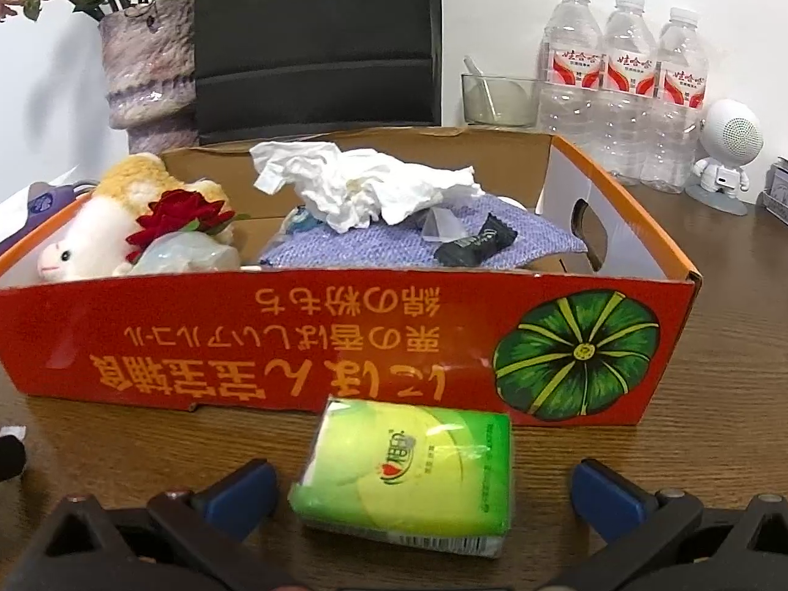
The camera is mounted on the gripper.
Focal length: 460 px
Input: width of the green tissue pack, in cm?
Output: 6.4 cm.
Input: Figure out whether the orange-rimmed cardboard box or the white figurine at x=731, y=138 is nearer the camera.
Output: The orange-rimmed cardboard box.
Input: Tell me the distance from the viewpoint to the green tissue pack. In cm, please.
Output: 13.5 cm.
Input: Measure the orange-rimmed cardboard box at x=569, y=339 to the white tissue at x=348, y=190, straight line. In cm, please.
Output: 10.9 cm.
